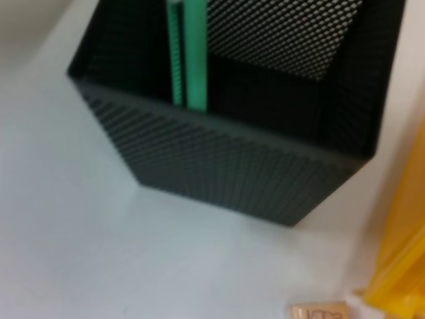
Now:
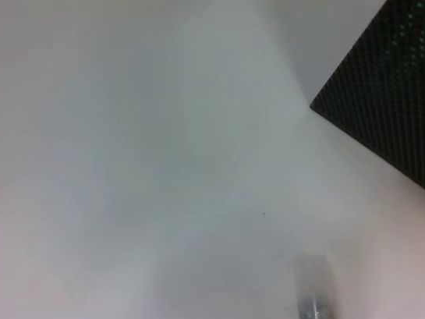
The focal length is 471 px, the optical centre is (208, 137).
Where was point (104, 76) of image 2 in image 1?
out of view
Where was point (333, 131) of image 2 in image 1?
[167, 199]
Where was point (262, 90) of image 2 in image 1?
[87, 184]
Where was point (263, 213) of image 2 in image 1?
[123, 309]
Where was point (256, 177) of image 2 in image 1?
[105, 275]
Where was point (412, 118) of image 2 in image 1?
[202, 178]
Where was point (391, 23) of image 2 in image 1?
[108, 119]
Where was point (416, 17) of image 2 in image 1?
[116, 112]
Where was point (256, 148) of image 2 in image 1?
[98, 245]
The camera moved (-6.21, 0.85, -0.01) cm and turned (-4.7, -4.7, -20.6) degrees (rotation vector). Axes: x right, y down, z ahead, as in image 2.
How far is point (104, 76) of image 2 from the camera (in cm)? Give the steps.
Same point in image 1: out of view, so can't triangulate
Depth ≈ 21.6 cm
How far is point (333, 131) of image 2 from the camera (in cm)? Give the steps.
Same point in image 1: (167, 199)
Lens distortion: small
Without the rotation = (167, 199) rotated by (4.7, 4.7, 20.6) degrees = (193, 149)
Disparity in x = 193 - 333 = -140 px
Pixels from centre = 193 - 208 = -15 px
Depth = (focal length · move right - pixels from centre · move ahead) / disparity = (471 · (-6.21) - (-15) · (-0.01)) / (-140) = (-2924.91 - 0.15) / (-140) = -2925.06 / (-140) = 20.9 cm
